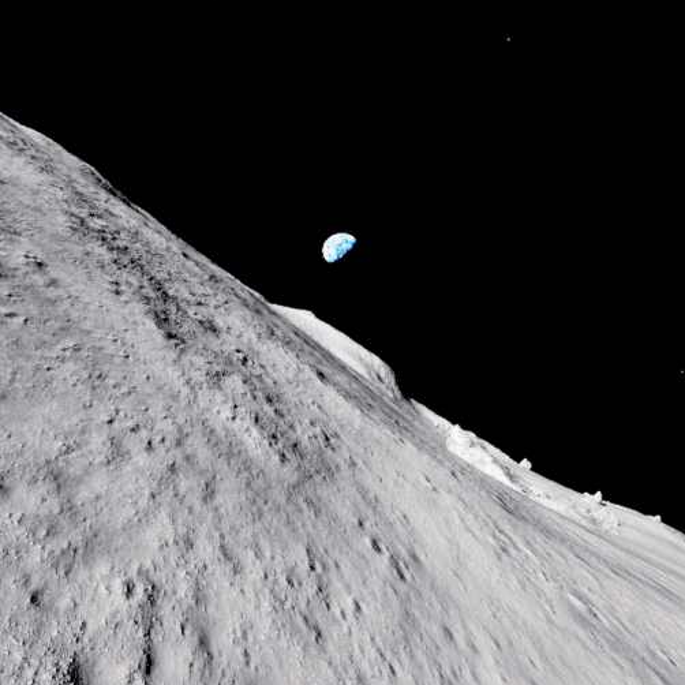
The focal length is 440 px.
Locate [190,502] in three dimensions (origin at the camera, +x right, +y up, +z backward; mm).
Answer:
(-3859, -4078, -11340)

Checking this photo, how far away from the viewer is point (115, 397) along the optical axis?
43.8ft

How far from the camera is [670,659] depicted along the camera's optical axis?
67.7 ft

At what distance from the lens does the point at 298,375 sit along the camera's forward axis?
33.4m

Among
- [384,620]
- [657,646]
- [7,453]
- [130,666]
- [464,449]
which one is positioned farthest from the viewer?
[464,449]

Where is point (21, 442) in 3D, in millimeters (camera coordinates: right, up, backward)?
(-6839, -2133, -9510)

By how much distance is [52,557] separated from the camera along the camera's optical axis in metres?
7.79

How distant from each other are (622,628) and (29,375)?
88.9 feet

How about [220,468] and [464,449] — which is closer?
[220,468]

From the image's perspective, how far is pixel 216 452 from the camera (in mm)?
14343

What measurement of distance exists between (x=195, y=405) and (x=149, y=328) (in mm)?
6299

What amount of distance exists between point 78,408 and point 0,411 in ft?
6.50

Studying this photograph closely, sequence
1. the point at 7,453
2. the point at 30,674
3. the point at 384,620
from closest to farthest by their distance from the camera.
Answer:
the point at 30,674, the point at 7,453, the point at 384,620

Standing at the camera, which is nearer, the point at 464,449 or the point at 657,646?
the point at 657,646

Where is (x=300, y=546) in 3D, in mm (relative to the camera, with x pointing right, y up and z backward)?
(-1162, -5781, -12620)

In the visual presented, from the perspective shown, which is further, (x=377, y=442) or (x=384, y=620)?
(x=377, y=442)

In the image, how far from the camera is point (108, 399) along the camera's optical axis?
42.9ft

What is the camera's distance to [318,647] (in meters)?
9.79

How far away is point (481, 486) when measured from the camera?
118 ft

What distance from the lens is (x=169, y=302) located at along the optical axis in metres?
27.7

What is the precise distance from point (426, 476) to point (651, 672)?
13.1 m

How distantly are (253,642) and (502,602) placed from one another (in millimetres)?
12184

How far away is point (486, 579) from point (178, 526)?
45.0 feet
